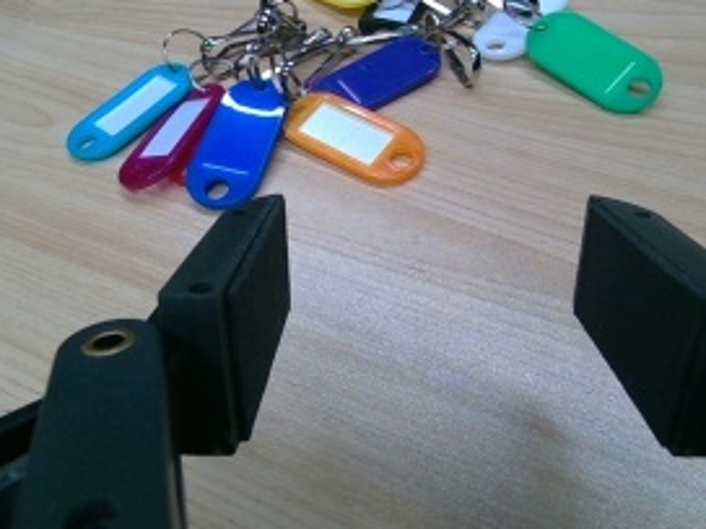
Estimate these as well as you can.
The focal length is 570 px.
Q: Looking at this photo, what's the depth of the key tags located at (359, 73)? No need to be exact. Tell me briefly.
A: Along the camera's viewing axis, the key tags located at (359, 73) is 187 mm out.
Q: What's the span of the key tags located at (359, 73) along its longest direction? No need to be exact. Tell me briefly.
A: In real life, the key tags located at (359, 73) is about 37 mm long.
